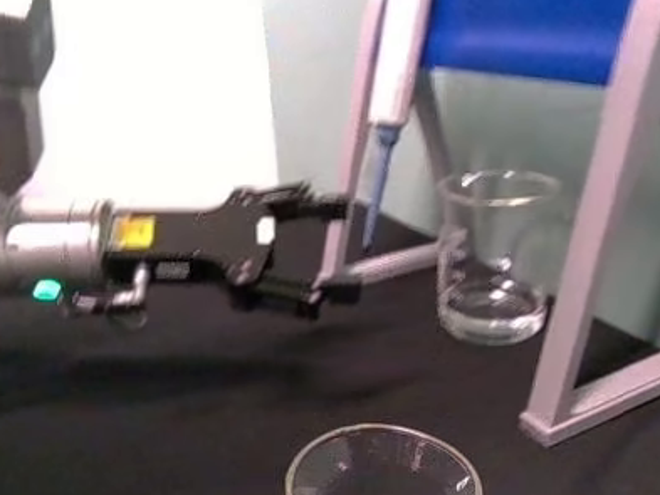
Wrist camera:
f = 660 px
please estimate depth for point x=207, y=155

1098 millimeters

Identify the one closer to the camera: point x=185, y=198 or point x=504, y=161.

point x=504, y=161

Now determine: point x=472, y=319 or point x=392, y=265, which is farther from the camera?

point x=392, y=265

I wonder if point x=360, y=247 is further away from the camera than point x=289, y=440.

yes

